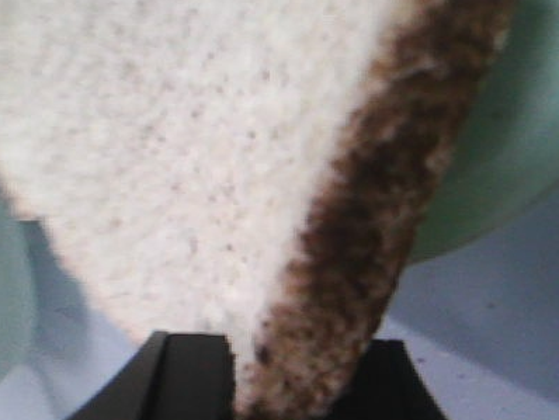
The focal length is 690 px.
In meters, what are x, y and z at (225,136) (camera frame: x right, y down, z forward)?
(-0.009, -0.012, 0.115)

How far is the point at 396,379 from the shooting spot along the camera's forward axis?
0.313 ft

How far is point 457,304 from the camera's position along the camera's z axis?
136mm

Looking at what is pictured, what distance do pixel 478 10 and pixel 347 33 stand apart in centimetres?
1.6

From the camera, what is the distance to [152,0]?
12.6 cm

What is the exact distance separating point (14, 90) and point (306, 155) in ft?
0.325

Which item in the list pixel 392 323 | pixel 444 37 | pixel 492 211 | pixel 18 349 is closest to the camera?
pixel 444 37

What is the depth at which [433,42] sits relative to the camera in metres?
0.072

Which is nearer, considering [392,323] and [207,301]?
[207,301]

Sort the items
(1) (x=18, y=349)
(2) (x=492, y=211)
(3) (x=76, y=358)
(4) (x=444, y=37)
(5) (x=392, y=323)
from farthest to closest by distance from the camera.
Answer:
(3) (x=76, y=358), (1) (x=18, y=349), (5) (x=392, y=323), (2) (x=492, y=211), (4) (x=444, y=37)

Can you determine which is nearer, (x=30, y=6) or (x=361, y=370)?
(x=361, y=370)

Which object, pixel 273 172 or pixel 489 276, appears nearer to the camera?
pixel 273 172

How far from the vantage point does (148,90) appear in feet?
0.428

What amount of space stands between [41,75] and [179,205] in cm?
5.1

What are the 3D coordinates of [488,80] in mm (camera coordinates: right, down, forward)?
(33, -20, 110)

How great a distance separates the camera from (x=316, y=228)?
0.079 m

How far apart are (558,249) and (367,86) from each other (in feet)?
0.204

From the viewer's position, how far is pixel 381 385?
0.094 meters

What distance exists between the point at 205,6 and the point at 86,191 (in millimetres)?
51

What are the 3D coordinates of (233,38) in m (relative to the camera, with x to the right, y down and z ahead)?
(-0.007, -0.027, 0.111)

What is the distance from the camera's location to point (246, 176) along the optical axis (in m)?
0.111

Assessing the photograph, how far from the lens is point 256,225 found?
0.109m

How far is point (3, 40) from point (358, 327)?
117mm
